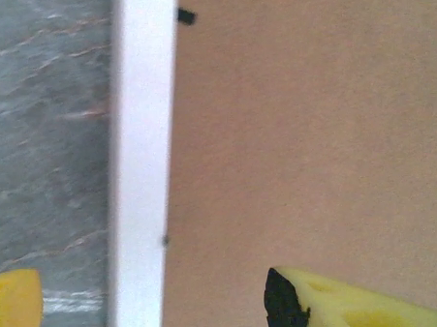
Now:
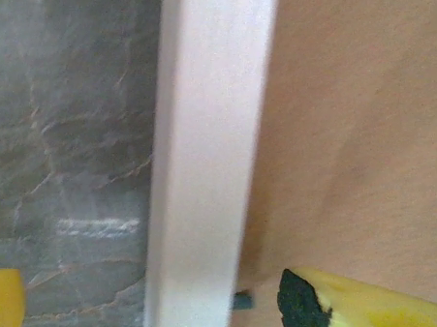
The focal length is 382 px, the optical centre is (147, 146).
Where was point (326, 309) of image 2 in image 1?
on the gripper
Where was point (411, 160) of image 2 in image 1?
out of view
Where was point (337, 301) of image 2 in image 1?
on the gripper
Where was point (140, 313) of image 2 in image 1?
out of view
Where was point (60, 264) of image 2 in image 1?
out of view
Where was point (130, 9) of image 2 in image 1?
out of view
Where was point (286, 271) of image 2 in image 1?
on the gripper
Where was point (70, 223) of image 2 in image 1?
out of view
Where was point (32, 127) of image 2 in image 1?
out of view
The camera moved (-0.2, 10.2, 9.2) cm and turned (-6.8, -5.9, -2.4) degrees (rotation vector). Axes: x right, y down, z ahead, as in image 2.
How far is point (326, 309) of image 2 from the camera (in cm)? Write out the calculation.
In image 1: it moves with the camera, so can't triangulate
Depth ≈ 7.1 cm
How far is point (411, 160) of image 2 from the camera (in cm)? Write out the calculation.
In image 1: out of view, so can't triangulate
Depth ≈ 11.5 cm
